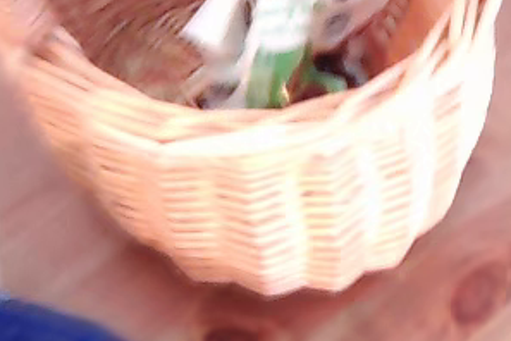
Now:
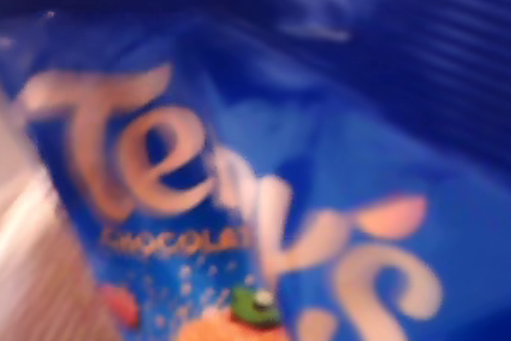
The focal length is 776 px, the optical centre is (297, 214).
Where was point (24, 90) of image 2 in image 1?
out of view
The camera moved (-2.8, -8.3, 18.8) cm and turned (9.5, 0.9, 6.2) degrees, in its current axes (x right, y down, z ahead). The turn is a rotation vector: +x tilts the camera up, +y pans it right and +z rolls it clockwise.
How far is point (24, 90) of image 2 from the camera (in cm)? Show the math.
In image 1: out of view, so can't triangulate
Depth ≈ 11.7 cm
